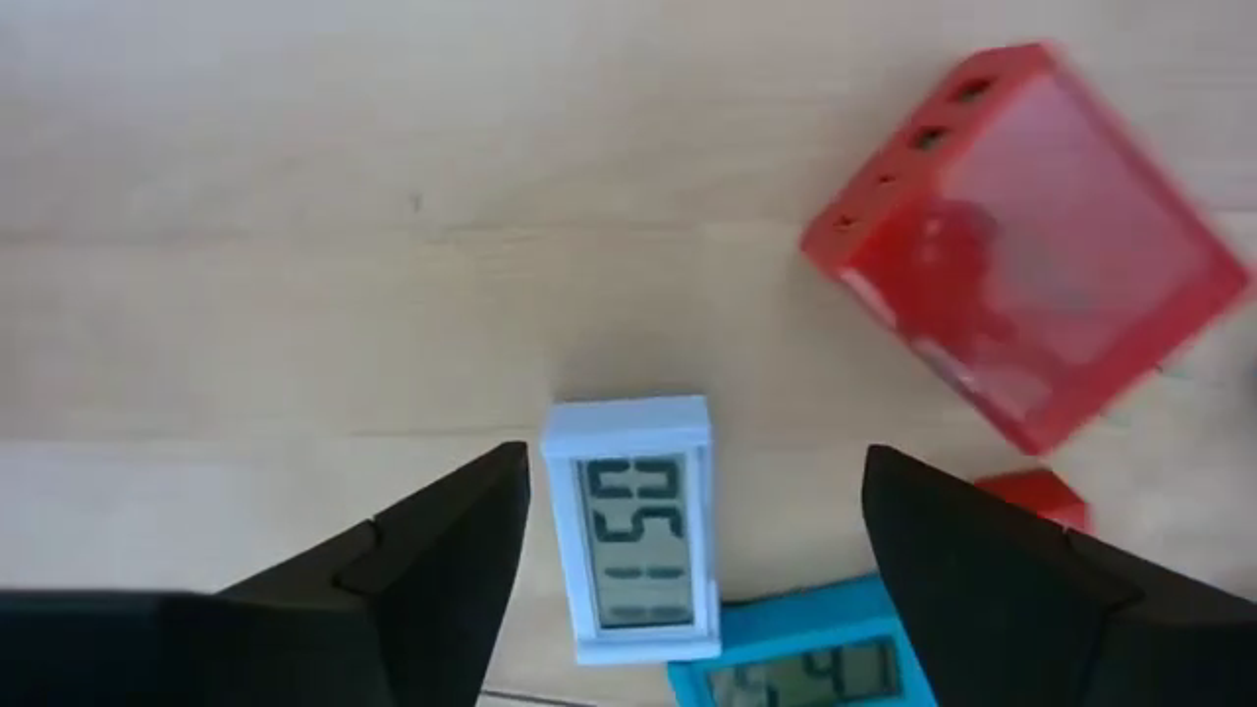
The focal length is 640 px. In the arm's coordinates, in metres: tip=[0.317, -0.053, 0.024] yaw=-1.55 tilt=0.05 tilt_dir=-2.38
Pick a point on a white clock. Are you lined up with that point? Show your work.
White clock: at (629, 529)
Where the gripper would land: (681, 418)
Gap right in the picture ≈ -0.011 m
Gap up in the picture ≈ -0.025 m
Picture right, in the arm's axes = (cos(yaw), sin(yaw)) = (cos(-1.55), sin(-1.55)) = (0.021, -1.000)
Picture up, in the arm's axes = (-sin(yaw), cos(yaw)) = (1.000, 0.021)
Move = gap right × picture right + gap up × picture up = -0.011 × (0.021, -1.000) + (-0.025) × (1.000, 0.021) = (-0.025, 0.010) m
Target = tip + move = (0.317, -0.053) + (-0.025, 0.010) = (0.292, -0.043) m
Distance to move = √((-0.025)² + 0.010²) = 0.027 m
Lined up (within 0.02 m)? 0.027 ≥ 0.02, so no
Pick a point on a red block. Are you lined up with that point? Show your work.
Red block: at (1032, 248)
Where the gripper would land: (681, 418)
Gap right in the picture ≈ 0.054 m
Gap up in the picture ≈ 0.038 m
Picture right, in the arm's axes = (cos(yaw), sin(yaw)) = (cos(-1.55), sin(-1.55)) = (0.021, -1.000)
Picture up, in the arm's axes = (-sin(yaw), cos(yaw)) = (1.000, 0.021)
Move = gap right × picture right + gap up × picture up = 0.054 × (0.021, -1.000) + 0.038 × (1.000, 0.021) = (0.039, -0.053) m
Target = tip + move = (0.317, -0.053) + (0.039, -0.053) = (0.356, -0.106) m
Distance to move = √(0.039² + (-0.053)²) = 0.066 m
Lined up (within 0.02 m)? 0.066 ≥ 0.02, so no
